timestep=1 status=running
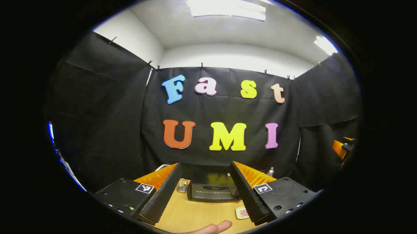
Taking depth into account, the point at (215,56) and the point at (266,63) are 0.95m apart.
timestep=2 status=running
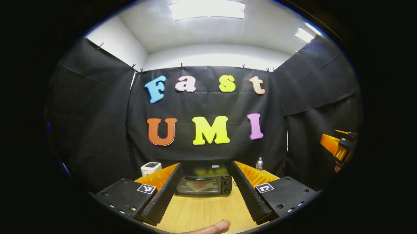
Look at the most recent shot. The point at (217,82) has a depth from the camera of 1.09m.
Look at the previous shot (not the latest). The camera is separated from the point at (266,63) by 1.43m.
